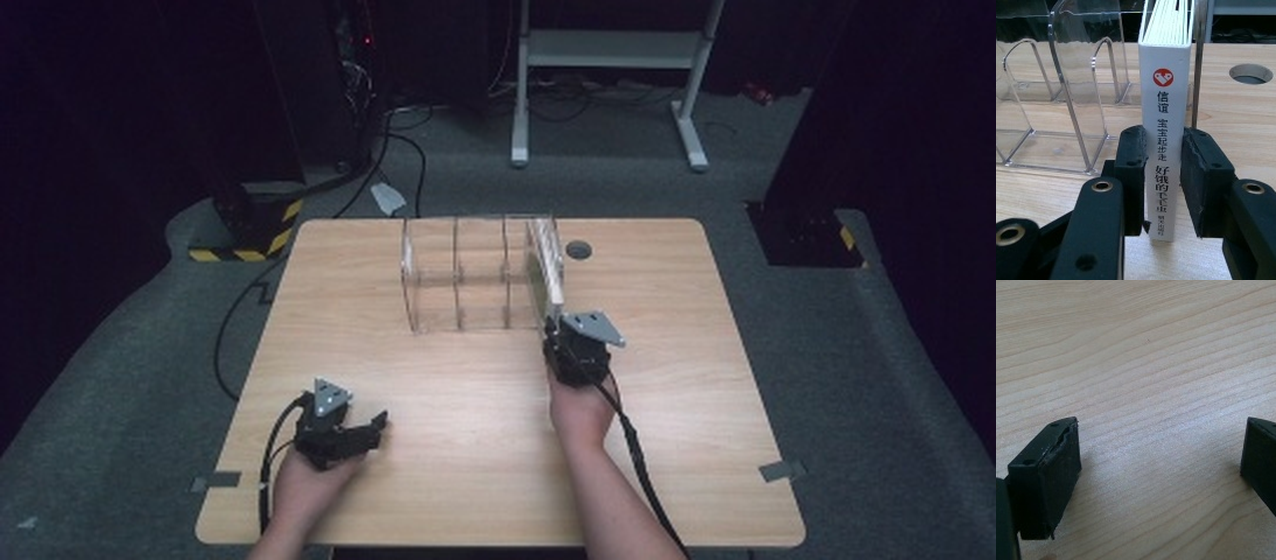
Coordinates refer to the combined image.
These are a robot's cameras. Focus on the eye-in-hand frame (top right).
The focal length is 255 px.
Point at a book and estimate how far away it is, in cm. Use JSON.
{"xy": [1163, 116], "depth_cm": 9.0}
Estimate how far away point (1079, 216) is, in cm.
6.0
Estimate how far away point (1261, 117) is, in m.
0.249
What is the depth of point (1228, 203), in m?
0.075
